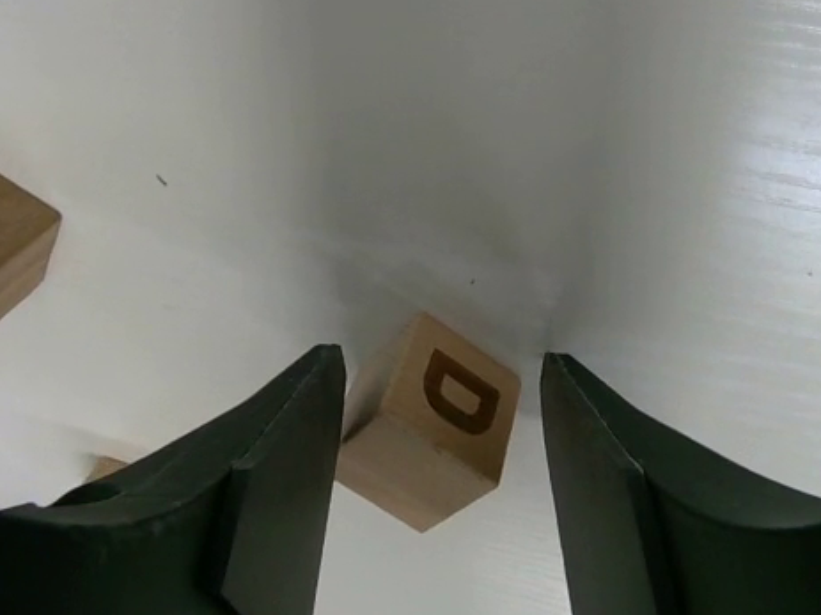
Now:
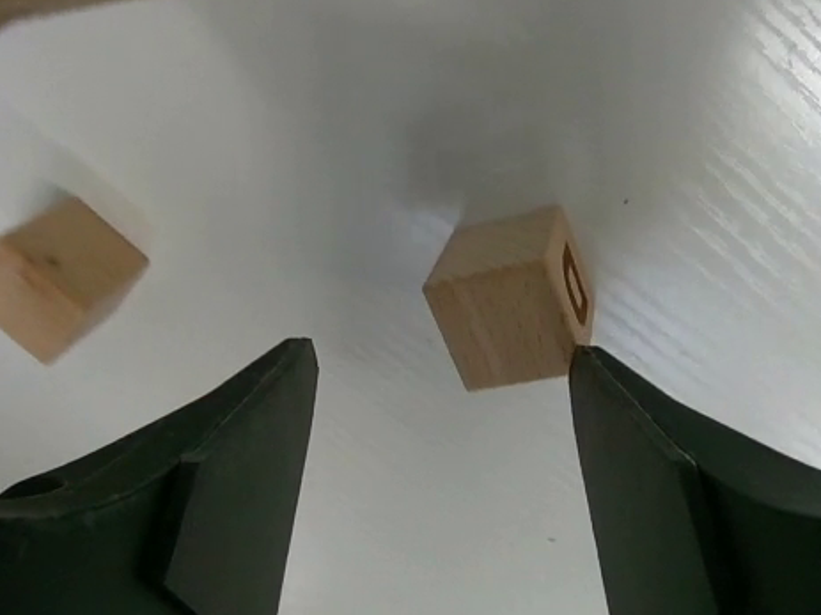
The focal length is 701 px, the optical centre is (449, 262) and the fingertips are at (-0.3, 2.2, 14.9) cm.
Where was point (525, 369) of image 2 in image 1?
[448, 500]
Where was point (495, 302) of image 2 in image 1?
[375, 455]
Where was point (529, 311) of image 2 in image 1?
[407, 451]
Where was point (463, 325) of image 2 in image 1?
[373, 486]
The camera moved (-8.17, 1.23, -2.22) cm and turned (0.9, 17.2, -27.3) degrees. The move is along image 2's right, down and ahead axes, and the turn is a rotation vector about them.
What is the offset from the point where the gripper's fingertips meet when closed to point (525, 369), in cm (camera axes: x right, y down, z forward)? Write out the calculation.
Same point in image 1: (448, 500)
Lens distortion: small
Without the rotation = (448, 500) rotated by (-0.9, -17.2, 27.3) degrees = (115, 448)
Parallax in x = 115 − 525 = -410 px
Pixels from centre = 115 − 449 = -334 px
Depth = (focal length × move right − pixels from centre × move ahead) ÷ parallax = (701 × (-8.17) − (-334) × (-2.22)) ÷ (-410) = (-5727.17 − 741.48) ÷ (-410) = -6468.65 ÷ (-410) = 15.8 cm
Right of the camera = (x − centre x) × depth ÷ focal length = (525 − 449) × 15.8 ÷ 701 = 1.7 cm
Down from the camera = (y − centre y) × depth ÷ focal length = (369 − 262) × 15.8 ÷ 701 = 2.4 cm
Offset = (right, down, depth) − fingertips = (1.7, 2.4, 15.8) − (-0.3, 2.2, 14.9) = (2.0, 0.2, 0.9) cm
Is that point where the fingertips would close? maybe
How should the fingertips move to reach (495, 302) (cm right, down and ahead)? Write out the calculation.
Same point in image 1: (375, 455)
Lens distortion: small
Without the rotation = (375, 455) rotated by (-0.9, -17.2, 27.3) degrees = (60, 372)
Parallax in x = 60 − 495 = -435 px
Pixels from centre = 60 − 449 = -389 px
Depth = (focal length × move right − pixels from centre × move ahead) ÷ parallax = (701 × (-8.17) − (-389) × (-2.22)) ÷ (-435) = (-5727.17 − 863.58) ÷ (-435) = -6590.75 ÷ (-435) = 15.2 cm
Right of the camera = (x − centre x) × depth ÷ focal length = (495 − 449) × 15.2 ÷ 701 = 1.0 cm
Down from the camera = (y − centre y) × depth ÷ focal length = (302 − 262) × 15.2 ÷ 701 = 0.9 cm
Offset = (right, down, depth) − fingertips = (1.0, 0.9, 15.2) − (-0.3, 2.2, 14.9) = (1.3, -1.3, 0.3) cm
Is that point where the fingertips would close? maybe
